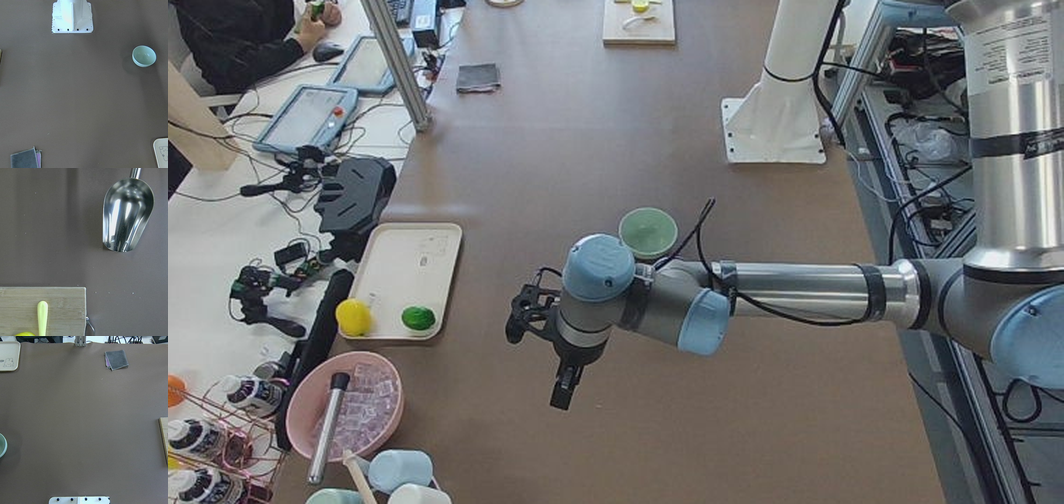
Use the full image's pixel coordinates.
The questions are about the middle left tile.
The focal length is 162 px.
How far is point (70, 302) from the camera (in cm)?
34.4
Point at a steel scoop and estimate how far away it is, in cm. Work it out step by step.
Position in the image: (127, 220)
Opposite edges: (103, 208), (151, 211)
Size in pixels = sqrt((151 - 103)^2 + (211 - 208)^2) = 48 px
Actual size ≈ 9.4 cm
Depth = focal length * actual size / size in pixels = 162 * 9.4 / 48 = 31.7 cm
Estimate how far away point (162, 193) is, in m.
0.349
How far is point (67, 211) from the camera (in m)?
0.365
